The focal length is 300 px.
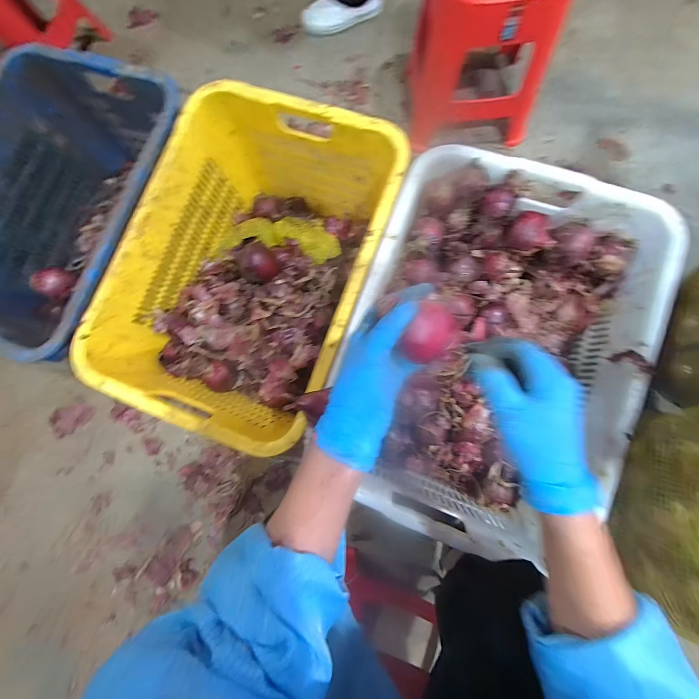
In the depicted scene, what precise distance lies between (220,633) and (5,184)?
3.331 feet

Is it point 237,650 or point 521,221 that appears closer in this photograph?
point 237,650

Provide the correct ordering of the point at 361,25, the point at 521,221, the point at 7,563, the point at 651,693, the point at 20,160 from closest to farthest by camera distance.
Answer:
the point at 651,693 < the point at 521,221 < the point at 20,160 < the point at 7,563 < the point at 361,25

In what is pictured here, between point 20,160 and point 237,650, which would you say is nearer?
point 237,650

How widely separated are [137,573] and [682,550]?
105.2 cm

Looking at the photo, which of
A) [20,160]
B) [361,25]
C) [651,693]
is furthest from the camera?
[361,25]

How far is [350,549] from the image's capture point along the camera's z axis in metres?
0.740

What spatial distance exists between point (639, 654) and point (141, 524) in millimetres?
970

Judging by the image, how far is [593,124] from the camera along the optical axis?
83.1cm

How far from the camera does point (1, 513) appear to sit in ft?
2.631

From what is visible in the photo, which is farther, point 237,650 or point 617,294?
point 617,294

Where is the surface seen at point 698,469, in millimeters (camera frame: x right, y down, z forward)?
(389, 134, 337)

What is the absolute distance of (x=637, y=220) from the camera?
1.653ft

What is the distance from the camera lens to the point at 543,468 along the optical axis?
0.771 ft

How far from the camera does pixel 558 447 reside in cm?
23.2

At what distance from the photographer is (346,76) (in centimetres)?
89.4

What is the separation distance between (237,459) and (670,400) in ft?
3.372

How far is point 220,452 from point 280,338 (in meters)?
0.359

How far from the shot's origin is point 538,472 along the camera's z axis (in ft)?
0.777

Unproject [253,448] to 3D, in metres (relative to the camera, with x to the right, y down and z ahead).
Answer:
(-0.153, 0.158, 0.481)

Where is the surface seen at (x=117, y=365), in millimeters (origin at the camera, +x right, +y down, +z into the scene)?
(-447, 31, 583)

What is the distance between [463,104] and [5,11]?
1389 millimetres

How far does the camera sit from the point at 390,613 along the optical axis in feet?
2.274
